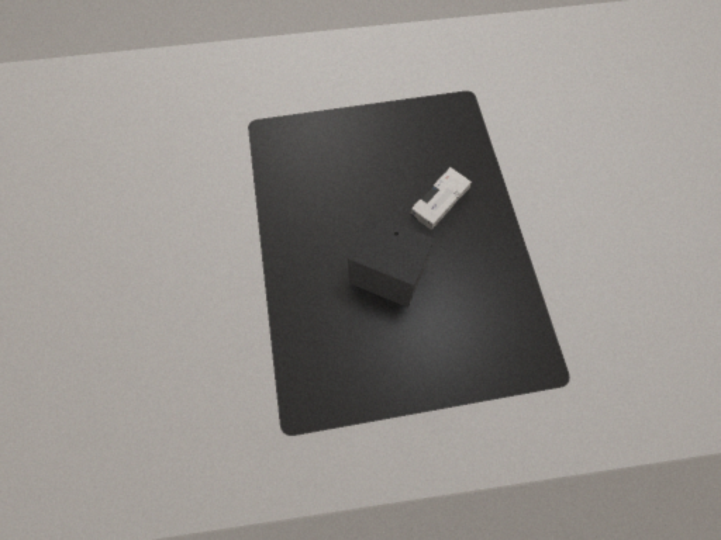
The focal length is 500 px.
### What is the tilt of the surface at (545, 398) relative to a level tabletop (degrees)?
about 1 degree

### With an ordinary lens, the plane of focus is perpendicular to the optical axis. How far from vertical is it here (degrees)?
about 67 degrees

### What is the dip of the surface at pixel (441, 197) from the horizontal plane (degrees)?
about 0 degrees

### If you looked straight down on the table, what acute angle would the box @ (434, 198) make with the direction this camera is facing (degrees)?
about 41 degrees

